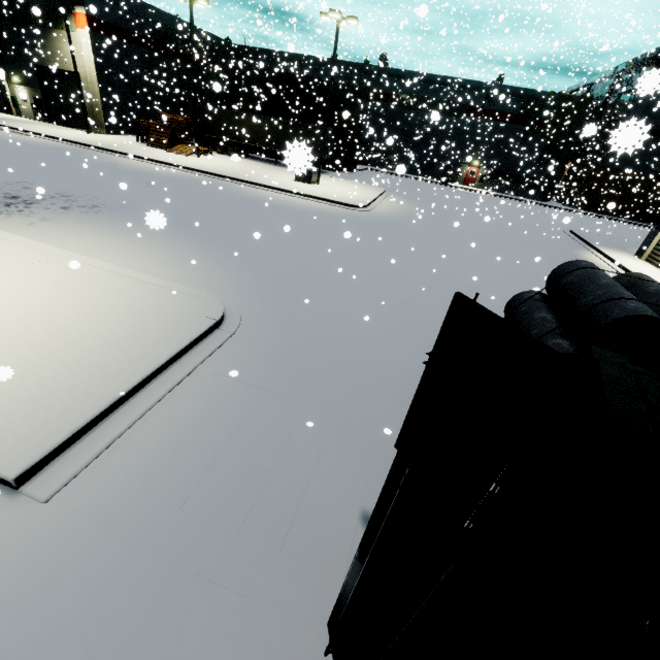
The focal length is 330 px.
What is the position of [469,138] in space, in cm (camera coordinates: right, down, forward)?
(1731, -2369, 4088)

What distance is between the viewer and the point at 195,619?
338 cm

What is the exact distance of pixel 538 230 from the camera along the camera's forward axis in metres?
25.6

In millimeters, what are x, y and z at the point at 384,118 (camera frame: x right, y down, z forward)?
(6968, -27273, 42469)

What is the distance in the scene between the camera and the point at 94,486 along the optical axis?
4.34 meters

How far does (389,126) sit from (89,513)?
1948 inches

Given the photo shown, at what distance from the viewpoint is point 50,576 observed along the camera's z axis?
3.48 metres

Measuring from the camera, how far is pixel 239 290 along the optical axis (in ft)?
31.5

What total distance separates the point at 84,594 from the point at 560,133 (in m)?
52.2

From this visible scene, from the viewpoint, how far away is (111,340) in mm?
6414

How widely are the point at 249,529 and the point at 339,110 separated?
138 ft

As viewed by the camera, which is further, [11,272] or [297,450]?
[11,272]

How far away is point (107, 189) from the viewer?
1638 centimetres

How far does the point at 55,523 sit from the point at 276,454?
108 inches

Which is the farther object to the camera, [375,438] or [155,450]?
[375,438]

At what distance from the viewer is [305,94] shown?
3438 centimetres

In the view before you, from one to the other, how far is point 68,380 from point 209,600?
13.5ft

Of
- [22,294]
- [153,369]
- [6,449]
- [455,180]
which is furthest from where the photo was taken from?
[455,180]

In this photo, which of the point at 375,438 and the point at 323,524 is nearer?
the point at 323,524

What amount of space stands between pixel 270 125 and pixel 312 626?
37.8m

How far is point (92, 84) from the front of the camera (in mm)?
28969

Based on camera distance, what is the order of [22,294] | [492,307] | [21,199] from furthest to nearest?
[21,199] > [492,307] > [22,294]

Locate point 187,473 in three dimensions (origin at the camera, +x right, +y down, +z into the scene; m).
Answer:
(-2.02, 2.04, 4.68)
